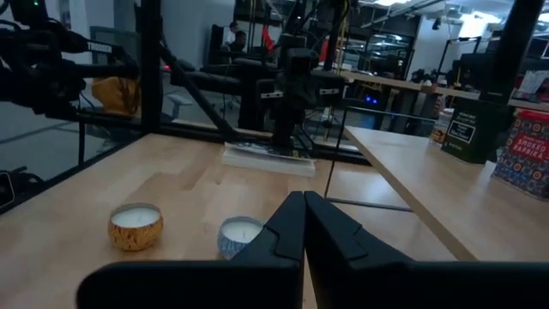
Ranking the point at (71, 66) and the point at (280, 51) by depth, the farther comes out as the point at (71, 66).
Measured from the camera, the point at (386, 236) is 45.9 cm away.
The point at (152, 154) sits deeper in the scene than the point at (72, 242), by 29.2 cm.
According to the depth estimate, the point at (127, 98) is 211.9 cm from the camera.
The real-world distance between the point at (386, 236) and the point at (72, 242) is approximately 44.6 cm.
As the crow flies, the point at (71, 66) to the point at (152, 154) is 40.1 cm.
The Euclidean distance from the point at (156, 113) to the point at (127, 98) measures 161.1 cm.
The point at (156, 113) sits 76.5 cm from the camera.
